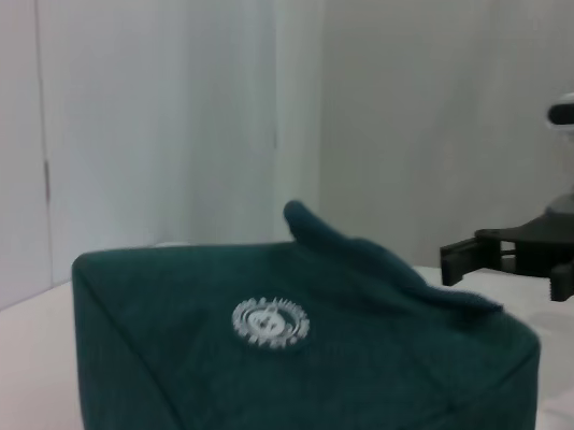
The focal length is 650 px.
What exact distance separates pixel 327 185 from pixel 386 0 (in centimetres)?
43.4

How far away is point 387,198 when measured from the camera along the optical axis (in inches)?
60.18

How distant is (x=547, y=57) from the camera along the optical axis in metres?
1.44

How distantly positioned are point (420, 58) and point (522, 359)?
1255 millimetres

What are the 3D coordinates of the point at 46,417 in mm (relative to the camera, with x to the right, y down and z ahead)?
(-158, 133, 432)

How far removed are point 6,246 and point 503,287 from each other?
1.890ft

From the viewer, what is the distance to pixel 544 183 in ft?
4.84

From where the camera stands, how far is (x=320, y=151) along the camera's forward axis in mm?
1542

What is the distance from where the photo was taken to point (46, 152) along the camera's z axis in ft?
2.26

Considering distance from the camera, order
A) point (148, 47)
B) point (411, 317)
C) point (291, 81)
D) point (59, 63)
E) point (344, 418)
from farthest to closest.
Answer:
point (291, 81), point (148, 47), point (59, 63), point (411, 317), point (344, 418)

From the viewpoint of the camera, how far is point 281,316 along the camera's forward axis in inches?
12.23

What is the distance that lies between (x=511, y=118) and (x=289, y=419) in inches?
52.75

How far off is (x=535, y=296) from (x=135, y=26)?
0.59 meters

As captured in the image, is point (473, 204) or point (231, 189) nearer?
point (231, 189)

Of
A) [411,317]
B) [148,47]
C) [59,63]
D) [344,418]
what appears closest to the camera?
[344,418]

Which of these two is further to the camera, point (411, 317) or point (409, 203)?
point (409, 203)

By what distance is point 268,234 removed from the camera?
1.29m

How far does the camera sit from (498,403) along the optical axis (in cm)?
28.3

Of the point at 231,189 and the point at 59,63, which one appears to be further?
the point at 231,189

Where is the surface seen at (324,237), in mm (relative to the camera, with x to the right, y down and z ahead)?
(20, 12, 355)

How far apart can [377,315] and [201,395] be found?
0.10 metres

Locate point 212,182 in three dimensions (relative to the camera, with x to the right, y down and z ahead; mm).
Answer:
(-121, -53, 1059)

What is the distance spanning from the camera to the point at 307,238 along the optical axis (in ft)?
1.18
